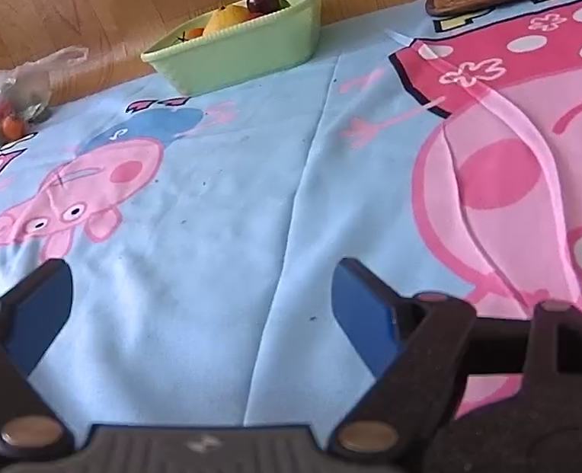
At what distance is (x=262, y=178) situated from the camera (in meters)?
0.314

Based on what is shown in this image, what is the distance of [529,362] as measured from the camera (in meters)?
0.077

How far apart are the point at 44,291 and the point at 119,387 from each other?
0.378ft

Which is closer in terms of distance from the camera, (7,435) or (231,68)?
(7,435)

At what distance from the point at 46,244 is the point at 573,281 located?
30.0 cm

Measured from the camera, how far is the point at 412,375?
75 mm

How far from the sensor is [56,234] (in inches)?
13.61

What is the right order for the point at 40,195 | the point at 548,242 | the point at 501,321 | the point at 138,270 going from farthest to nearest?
the point at 40,195 > the point at 138,270 > the point at 548,242 > the point at 501,321

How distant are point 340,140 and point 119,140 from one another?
22.4 cm

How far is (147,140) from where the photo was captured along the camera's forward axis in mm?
432

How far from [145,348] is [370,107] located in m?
0.196

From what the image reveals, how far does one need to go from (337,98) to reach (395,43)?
96mm

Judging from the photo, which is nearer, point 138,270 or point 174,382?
point 174,382

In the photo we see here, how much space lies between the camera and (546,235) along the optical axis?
0.665ft

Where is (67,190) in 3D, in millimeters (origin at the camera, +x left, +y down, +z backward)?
(168, -32, -404)

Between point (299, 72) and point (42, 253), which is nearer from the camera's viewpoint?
point (42, 253)

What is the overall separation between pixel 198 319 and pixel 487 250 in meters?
0.120

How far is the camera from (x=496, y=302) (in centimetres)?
18.9

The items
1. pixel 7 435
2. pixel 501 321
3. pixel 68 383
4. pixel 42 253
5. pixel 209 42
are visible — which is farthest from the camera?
pixel 209 42

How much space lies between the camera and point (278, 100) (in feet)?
1.336

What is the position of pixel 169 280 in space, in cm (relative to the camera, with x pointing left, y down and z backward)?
(5.7, 2.2, -26.6)

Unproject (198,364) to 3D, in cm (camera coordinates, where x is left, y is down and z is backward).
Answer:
(3.4, 5.0, -21.5)

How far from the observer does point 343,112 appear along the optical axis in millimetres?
343
